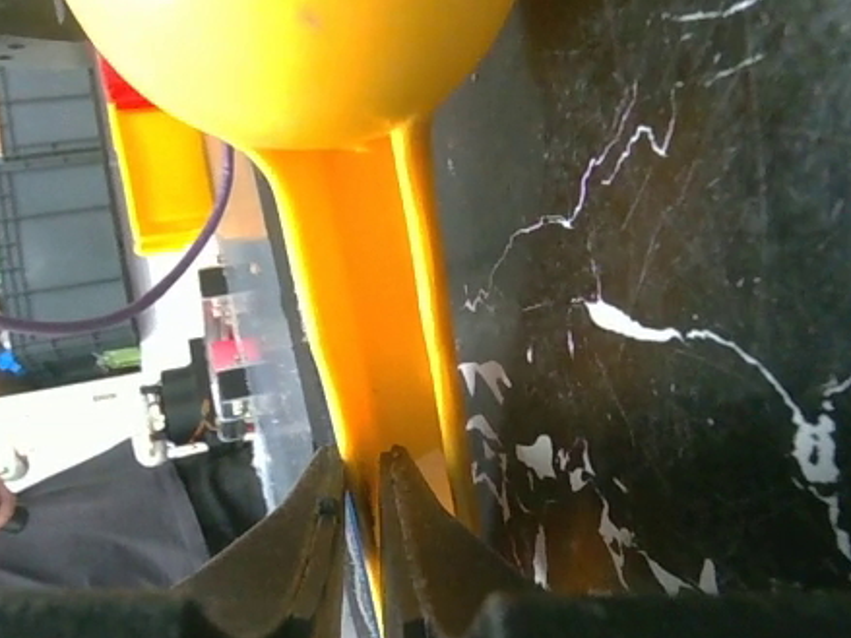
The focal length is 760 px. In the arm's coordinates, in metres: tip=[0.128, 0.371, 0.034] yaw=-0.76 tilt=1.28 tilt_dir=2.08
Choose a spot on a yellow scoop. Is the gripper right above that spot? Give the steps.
Yellow scoop: pixel (301, 22)
Spot straight below the gripper: (475, 439)
Error right in the image ≈ 0.028 m, after correcting for the viewing angle (in raw pixels, the point is left of the landing spot)
Error up in the image ≈ 0.084 m
Image right, in the arm's axes = (cos(yaw), sin(yaw)) = (cos(-0.76), sin(-0.76)) = (0.725, -0.689)
Image up, in the arm's axes = (-sin(yaw), cos(yaw)) = (0.689, 0.725)
Move = error right × image right + error up × image up = 0.028 × (0.725, -0.689) + 0.084 × (0.689, 0.725) = (0.078, 0.042) m
Goal = tip + move = (0.128, 0.371) + (0.078, 0.042) = (0.206, 0.413) m
Length of the move = √(0.078² + 0.042²) = 0.089 m
Lined up (within 0.02 m)? 0.089 ≥ 0.02, so no
